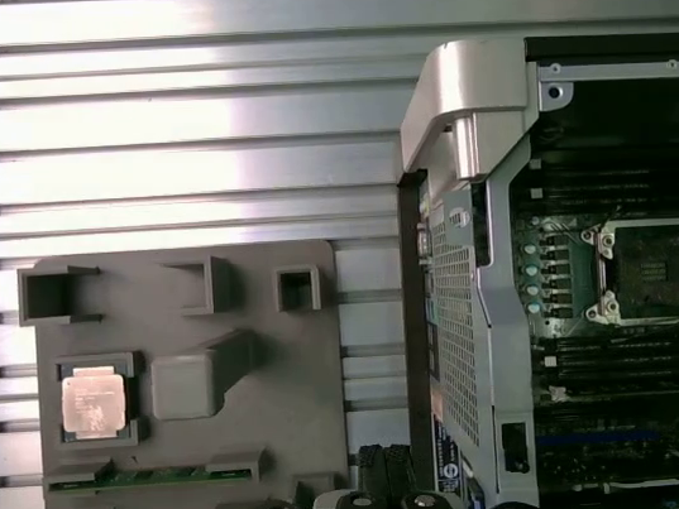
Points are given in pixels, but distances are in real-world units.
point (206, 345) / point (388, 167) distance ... 187 millimeters.
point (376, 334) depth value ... 368 millimeters.
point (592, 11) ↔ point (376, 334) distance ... 296 millimeters.
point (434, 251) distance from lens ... 313 millimeters.
